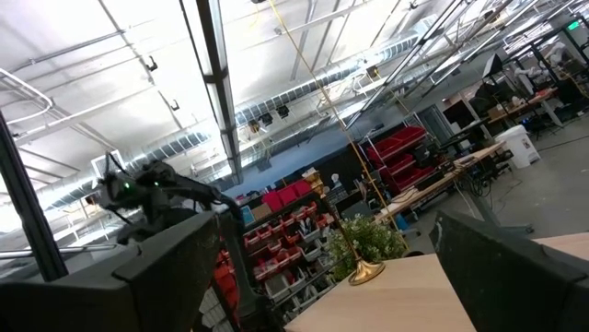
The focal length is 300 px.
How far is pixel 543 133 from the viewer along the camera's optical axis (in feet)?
17.41

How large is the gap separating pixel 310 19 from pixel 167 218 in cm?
281.6

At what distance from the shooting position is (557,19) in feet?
15.50

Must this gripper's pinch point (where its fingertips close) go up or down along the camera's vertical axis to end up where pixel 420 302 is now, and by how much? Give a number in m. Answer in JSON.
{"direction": "down", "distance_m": 0.123}

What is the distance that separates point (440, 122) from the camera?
5.02 metres

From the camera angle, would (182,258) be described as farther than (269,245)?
No

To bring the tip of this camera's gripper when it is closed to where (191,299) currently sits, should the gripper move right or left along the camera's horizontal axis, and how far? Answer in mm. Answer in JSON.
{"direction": "left", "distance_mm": 40}

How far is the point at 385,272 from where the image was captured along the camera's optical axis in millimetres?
458

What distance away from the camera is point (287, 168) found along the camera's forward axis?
482.6cm

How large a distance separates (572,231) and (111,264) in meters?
3.06

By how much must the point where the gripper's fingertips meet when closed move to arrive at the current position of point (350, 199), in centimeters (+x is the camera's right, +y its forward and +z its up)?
(44.5, 239.2, -23.8)

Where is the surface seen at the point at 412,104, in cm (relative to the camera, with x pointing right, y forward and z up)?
(202.0, 513.9, 110.5)

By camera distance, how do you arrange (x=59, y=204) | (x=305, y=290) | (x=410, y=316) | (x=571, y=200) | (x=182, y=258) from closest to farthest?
(x=182, y=258), (x=410, y=316), (x=305, y=290), (x=571, y=200), (x=59, y=204)

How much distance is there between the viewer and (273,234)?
2.51 meters

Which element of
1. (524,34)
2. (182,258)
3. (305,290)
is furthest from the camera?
(524,34)

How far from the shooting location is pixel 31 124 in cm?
230.6

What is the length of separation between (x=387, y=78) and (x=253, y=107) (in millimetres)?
2382

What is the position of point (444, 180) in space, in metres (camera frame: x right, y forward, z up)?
(1.290, 2.570, -0.098)

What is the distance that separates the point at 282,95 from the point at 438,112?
9.789 feet

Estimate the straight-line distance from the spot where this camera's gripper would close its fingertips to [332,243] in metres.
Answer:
0.63

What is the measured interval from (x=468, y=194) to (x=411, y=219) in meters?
1.74

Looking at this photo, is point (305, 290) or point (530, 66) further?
point (530, 66)

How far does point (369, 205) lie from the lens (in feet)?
8.49

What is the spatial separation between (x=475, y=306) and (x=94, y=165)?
12.579ft

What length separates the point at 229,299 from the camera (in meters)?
2.74

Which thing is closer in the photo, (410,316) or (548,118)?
(410,316)

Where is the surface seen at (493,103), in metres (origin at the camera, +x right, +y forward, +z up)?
(3.403, 5.087, 1.117)
